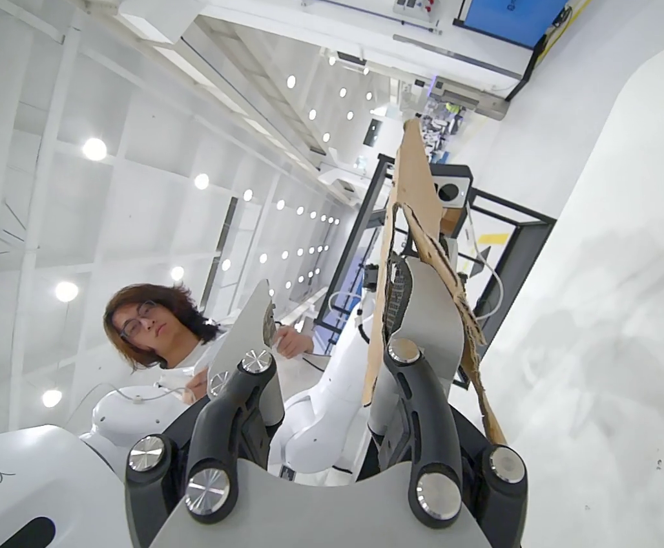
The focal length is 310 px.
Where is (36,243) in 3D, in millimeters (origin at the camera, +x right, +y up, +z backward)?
(-2785, 281, -2816)

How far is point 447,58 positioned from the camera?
3467 mm

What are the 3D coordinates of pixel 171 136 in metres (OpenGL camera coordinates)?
(-1.957, 1.633, -3.687)

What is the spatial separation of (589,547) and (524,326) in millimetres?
307

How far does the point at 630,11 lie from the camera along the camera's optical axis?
5.590 ft

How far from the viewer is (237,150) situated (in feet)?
15.44

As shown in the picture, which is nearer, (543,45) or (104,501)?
(104,501)

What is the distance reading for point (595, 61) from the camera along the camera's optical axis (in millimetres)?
1995

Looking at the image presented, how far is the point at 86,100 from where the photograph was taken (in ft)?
9.34

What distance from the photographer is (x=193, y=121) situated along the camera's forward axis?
3.90m

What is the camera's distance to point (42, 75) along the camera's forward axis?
254.3cm

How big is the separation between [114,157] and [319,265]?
12.765 ft

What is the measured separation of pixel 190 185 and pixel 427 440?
4606mm

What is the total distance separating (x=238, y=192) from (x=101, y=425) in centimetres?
497.1

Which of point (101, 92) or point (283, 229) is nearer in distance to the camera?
point (101, 92)

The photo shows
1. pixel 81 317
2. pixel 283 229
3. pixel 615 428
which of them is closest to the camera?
pixel 615 428

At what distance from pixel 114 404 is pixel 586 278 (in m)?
0.67

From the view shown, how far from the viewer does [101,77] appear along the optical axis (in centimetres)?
290.2

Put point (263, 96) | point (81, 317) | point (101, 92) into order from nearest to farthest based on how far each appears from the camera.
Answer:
point (101, 92) < point (81, 317) < point (263, 96)

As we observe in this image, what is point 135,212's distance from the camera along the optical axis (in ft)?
11.56

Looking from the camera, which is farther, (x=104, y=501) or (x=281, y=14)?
(x=281, y=14)

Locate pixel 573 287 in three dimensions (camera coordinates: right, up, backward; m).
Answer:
(0.316, -0.019, -0.391)

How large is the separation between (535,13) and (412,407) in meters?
4.38
